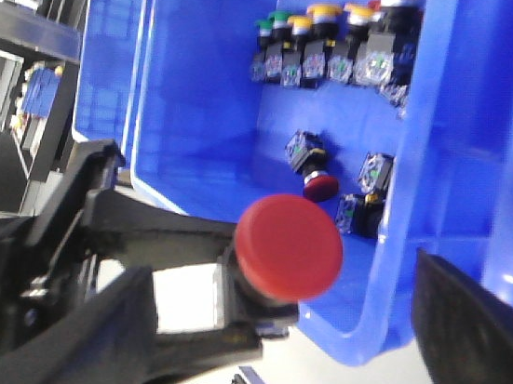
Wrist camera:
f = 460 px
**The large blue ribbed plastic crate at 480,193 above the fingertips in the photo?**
Yes

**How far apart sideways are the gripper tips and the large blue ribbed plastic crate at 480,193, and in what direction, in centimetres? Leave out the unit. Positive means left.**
-10.1

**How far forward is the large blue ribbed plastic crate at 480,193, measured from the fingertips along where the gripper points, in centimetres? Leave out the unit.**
11.8

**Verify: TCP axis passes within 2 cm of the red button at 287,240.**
Yes

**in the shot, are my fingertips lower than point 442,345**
No

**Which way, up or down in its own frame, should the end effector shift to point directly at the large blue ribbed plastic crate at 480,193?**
down

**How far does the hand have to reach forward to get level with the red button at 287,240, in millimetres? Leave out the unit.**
43

